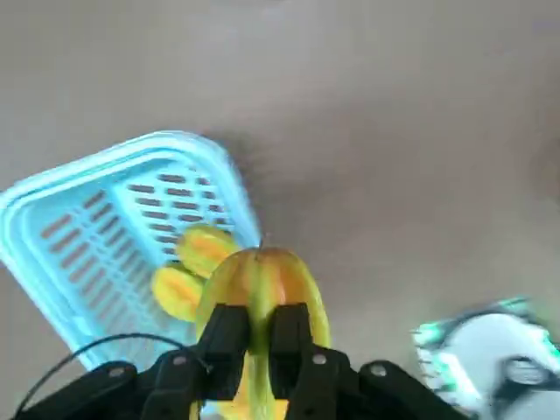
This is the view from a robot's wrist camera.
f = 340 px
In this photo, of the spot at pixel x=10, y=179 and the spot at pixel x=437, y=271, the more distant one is the spot at pixel x=437, y=271.
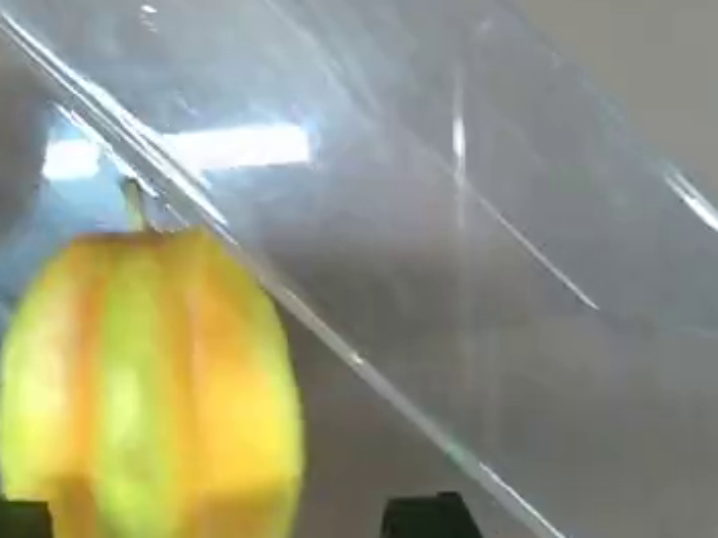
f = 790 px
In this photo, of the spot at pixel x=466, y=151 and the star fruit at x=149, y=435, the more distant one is the spot at pixel x=466, y=151.
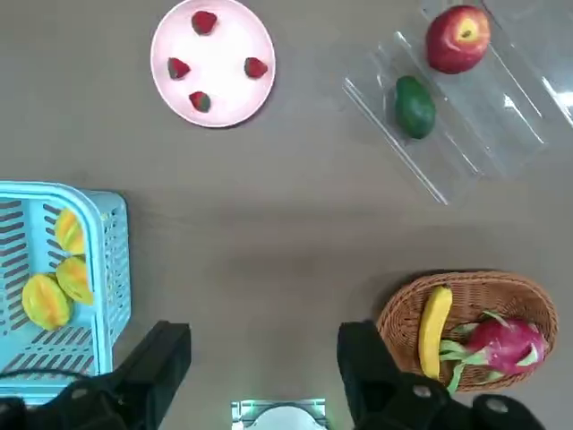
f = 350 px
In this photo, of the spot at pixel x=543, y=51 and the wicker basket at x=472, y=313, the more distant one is the wicker basket at x=472, y=313.
